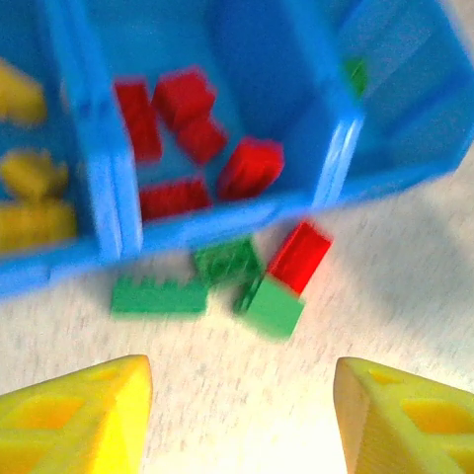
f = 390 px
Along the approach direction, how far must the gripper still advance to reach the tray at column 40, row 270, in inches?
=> around 4.5in
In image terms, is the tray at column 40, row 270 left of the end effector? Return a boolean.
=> true
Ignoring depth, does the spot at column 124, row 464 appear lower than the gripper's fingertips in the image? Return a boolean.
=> true
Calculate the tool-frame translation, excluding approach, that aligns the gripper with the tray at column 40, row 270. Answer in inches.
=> left by 4.5in, down by 1.7in
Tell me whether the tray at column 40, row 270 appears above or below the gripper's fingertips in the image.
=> above
